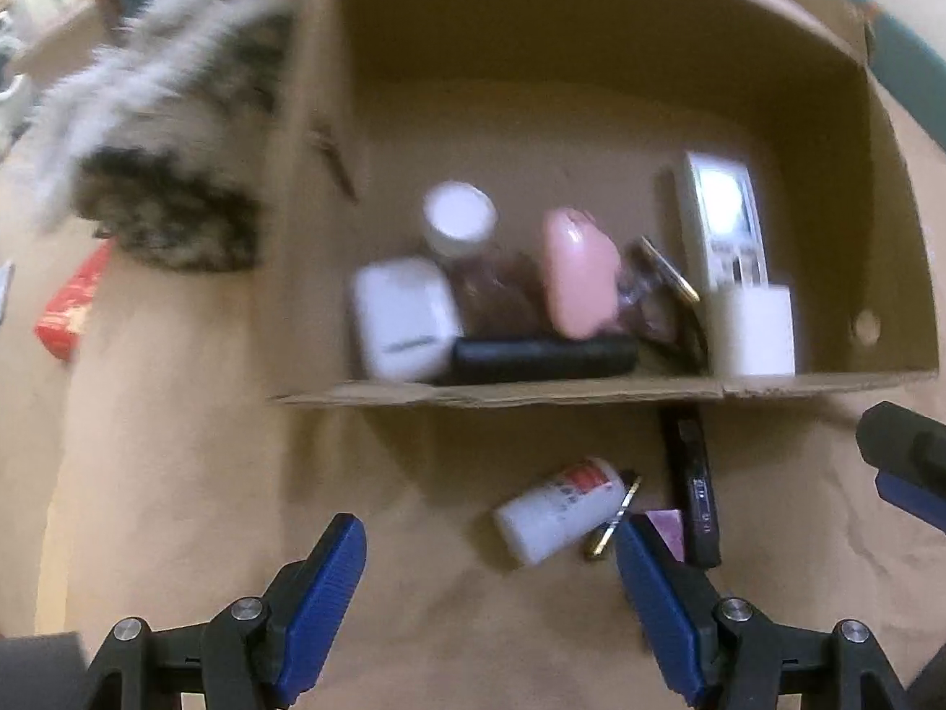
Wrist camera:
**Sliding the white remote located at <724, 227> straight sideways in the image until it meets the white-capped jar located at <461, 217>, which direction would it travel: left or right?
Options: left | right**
left

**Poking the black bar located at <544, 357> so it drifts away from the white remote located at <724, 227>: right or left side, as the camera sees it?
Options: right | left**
right

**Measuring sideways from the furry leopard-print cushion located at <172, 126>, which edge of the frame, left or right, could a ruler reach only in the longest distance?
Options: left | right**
right

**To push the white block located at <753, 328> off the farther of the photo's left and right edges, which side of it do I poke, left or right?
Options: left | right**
right

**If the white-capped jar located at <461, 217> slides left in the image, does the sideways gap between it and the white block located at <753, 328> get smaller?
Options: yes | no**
no

